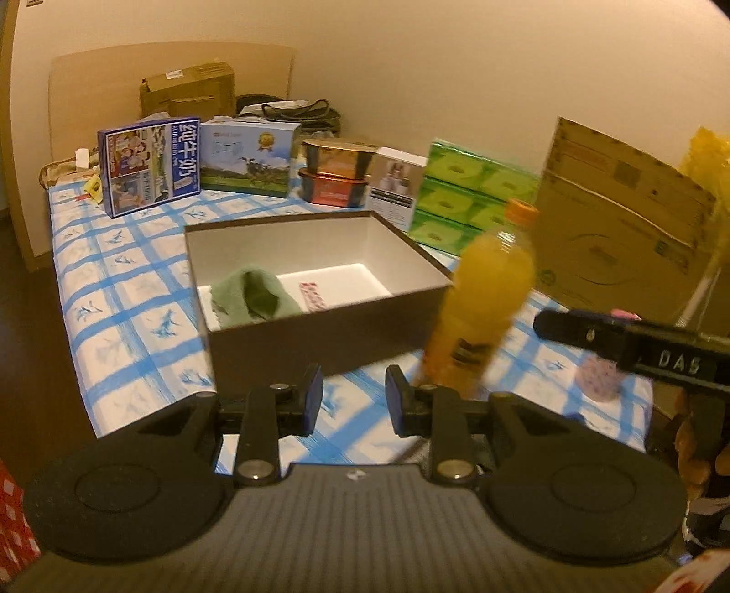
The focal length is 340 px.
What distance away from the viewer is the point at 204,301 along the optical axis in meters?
0.503

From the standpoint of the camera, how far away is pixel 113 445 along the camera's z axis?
0.055 m

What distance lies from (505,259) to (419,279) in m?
0.238

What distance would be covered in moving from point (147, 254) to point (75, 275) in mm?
162

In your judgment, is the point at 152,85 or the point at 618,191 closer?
the point at 618,191

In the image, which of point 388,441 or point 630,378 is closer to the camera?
point 388,441

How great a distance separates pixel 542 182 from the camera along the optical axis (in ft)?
2.099

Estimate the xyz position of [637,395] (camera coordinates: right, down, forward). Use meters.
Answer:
(0.539, 0.204, 0.461)

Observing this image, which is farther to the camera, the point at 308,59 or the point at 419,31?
the point at 308,59

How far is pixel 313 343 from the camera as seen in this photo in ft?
1.232

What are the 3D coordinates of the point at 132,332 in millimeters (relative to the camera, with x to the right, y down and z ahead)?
(-328, 63, 419)

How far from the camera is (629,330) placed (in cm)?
11.2

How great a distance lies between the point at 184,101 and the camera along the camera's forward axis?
1.122 metres

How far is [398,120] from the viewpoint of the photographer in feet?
4.528

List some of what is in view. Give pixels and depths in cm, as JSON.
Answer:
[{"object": "open box", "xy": [320, 338], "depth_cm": 37.6}, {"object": "blue-checked bed", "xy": [137, 319], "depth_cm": 44.0}]

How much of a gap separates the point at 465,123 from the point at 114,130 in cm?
120.2

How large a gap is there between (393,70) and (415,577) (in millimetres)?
1629

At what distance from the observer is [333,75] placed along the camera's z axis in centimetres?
151.8
